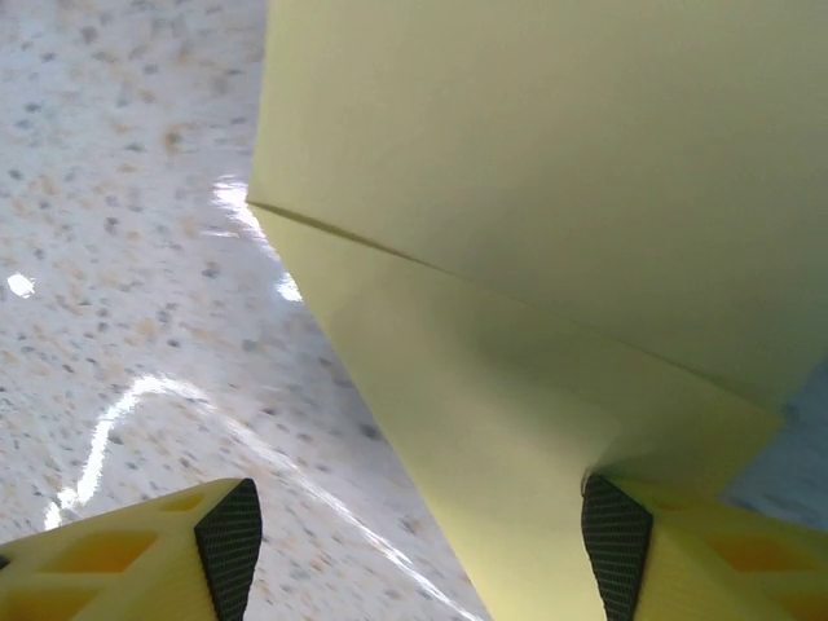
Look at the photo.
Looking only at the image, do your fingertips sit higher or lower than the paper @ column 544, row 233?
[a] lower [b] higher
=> a
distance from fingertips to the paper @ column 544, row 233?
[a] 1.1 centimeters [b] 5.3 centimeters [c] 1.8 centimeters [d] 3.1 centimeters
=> b
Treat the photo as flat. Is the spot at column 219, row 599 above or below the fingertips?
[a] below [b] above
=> a
